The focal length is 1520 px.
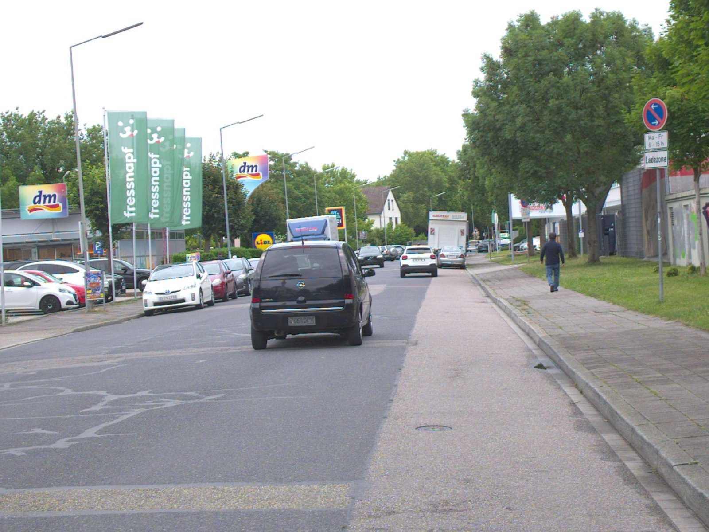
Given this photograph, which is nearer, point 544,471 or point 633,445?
point 544,471

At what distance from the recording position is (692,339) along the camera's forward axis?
19806 mm

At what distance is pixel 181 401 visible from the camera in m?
15.3

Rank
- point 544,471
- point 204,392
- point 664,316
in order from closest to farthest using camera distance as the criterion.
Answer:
1. point 544,471
2. point 204,392
3. point 664,316

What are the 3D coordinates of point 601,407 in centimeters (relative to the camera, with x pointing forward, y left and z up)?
(1436, -233, -133)

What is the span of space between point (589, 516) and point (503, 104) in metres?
52.7

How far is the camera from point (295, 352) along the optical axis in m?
21.8

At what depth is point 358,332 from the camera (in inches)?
885

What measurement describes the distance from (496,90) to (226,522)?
5443 centimetres

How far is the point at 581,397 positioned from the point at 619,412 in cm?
215

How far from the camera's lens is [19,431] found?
1335cm

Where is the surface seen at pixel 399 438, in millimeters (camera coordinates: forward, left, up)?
(11866, -346, -1337)

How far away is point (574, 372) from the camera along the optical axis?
18081 mm

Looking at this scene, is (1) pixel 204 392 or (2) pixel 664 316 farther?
(2) pixel 664 316

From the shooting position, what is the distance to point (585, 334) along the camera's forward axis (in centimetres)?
2255

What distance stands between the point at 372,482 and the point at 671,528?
6.93ft

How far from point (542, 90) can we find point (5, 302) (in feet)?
77.2

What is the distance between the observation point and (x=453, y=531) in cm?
805

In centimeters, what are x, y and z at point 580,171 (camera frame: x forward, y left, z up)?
(6232, -928, 386)

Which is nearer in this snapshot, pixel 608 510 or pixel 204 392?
pixel 608 510

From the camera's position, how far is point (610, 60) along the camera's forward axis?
5862cm

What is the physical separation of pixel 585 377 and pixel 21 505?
354 inches

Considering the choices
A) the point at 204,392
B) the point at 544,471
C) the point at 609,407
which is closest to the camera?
the point at 544,471
